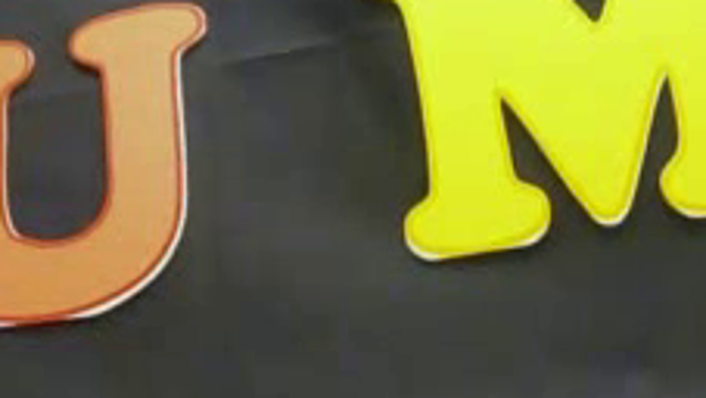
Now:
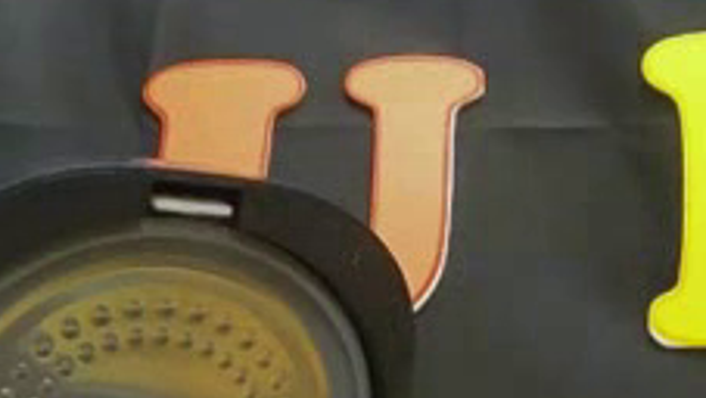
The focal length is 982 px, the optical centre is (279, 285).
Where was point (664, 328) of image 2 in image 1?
[423, 241]
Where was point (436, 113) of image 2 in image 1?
[161, 61]
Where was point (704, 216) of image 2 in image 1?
[446, 116]
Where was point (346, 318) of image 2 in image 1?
out of view
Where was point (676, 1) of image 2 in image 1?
out of view
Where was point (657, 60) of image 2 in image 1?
out of view
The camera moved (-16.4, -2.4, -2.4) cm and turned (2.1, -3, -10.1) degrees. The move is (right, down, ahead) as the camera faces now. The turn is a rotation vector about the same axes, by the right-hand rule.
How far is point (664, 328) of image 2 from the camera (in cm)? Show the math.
In image 1: (423, 241)
Lens distortion: too large to triangulate
Estimated depth ≈ 76.5 cm
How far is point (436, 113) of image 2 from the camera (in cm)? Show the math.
In image 1: (161, 61)
Lens distortion: too large to triangulate
Estimated depth ≈ 86.7 cm
